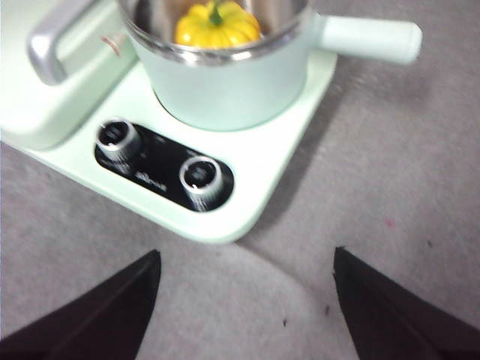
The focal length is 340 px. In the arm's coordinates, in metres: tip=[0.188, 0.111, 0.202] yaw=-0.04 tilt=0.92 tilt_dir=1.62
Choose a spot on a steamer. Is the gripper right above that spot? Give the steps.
Steamer: pixel (225, 91)
Spot straight below the gripper: (269, 330)
Offset right in the picture: about -0.024 m
Offset up in the picture: about 0.152 m
Picture right, in the arm's axes = (cos(yaw), sin(yaw)) = (cos(-0.04), sin(-0.04)) = (0.999, -0.040)
Picture up, in the arm's axes = (-sin(yaw), cos(yaw)) = (0.040, 0.999)
Move = offset right * picture right + offset up * picture up = -0.024 * (0.999, -0.040) + 0.152 * (0.040, 0.999) = (-0.018, 0.153) m
Goal = tip + move = (0.188, 0.111) + (-0.018, 0.153) = (0.170, 0.264) m
Length of the move = sqrt((-0.018)^2 + 0.153^2) = 0.154 m
Lined up (within 0.02 m)? 0.154 >= 0.02, so no
